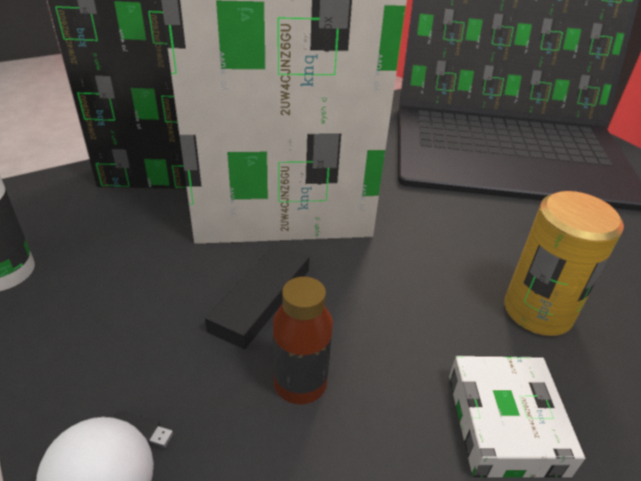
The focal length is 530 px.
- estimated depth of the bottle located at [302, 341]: 37.1 cm.
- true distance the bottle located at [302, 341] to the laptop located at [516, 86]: 61.2 cm.
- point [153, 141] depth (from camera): 59.7 cm.
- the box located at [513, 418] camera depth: 38.3 cm.
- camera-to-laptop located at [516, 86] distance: 80.0 cm.
